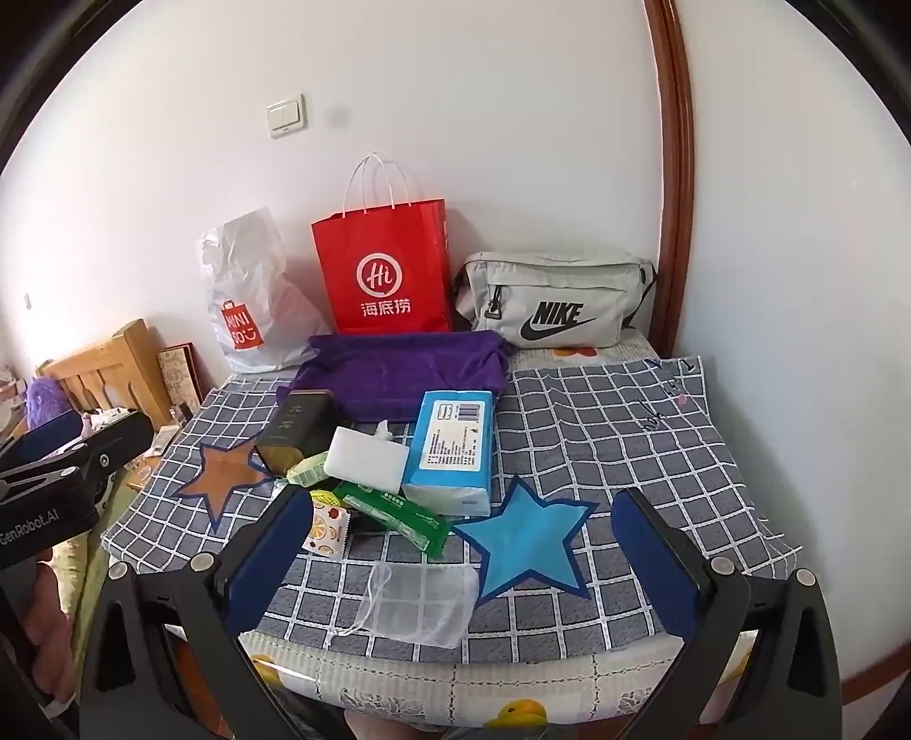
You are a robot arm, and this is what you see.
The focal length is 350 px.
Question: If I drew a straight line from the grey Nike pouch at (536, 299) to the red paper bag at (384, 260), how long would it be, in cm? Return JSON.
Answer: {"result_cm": 27.8}

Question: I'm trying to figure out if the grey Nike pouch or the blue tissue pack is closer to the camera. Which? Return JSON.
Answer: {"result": "blue tissue pack"}

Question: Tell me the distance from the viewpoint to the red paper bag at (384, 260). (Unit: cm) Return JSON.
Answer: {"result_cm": 58.4}

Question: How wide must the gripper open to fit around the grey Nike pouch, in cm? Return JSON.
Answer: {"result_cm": 17.2}

